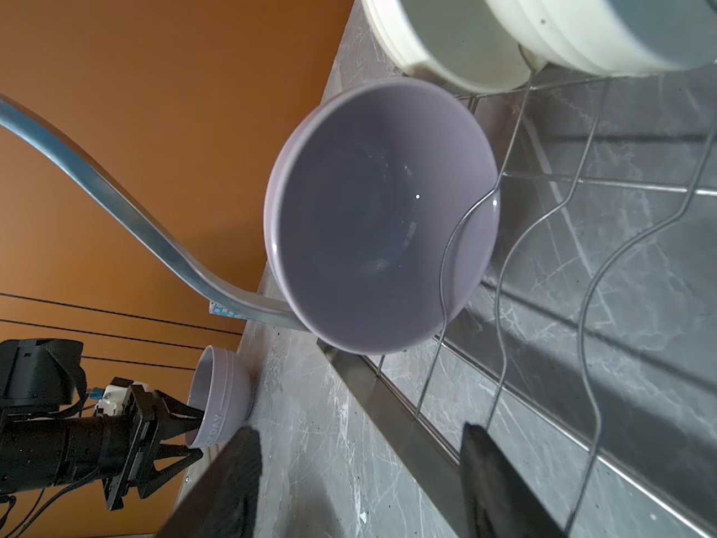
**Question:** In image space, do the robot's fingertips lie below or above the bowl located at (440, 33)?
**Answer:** Below

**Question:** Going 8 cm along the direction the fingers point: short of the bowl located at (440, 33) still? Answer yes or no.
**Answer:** Yes

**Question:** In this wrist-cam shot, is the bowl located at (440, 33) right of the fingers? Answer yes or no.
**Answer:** Yes

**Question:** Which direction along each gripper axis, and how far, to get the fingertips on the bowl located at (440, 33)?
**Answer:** Right 3.2 cm, up 8.9 cm, forward 11.4 cm

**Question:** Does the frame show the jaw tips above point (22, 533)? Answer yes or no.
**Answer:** Yes

